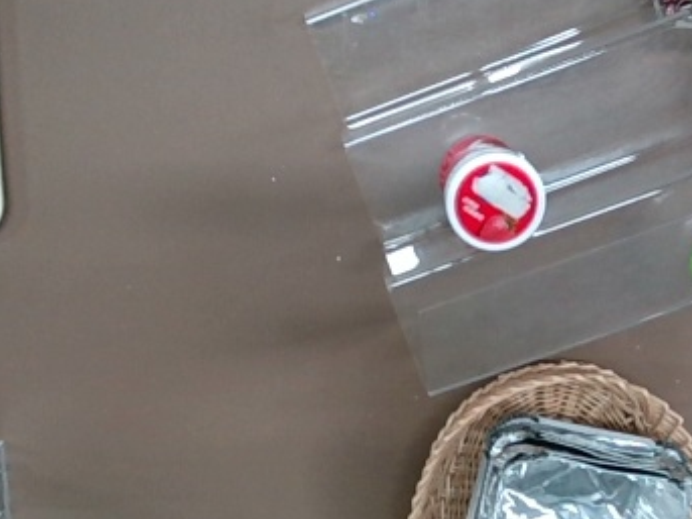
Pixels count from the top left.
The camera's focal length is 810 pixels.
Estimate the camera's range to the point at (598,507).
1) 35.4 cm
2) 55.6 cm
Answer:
2
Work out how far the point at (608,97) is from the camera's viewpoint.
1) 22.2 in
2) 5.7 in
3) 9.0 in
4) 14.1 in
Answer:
1
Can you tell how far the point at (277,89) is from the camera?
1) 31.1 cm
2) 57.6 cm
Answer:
2
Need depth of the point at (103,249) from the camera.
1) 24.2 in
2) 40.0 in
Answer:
1
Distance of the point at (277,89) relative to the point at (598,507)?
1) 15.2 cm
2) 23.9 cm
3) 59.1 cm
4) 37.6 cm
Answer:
4
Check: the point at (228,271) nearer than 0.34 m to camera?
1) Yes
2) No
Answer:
2
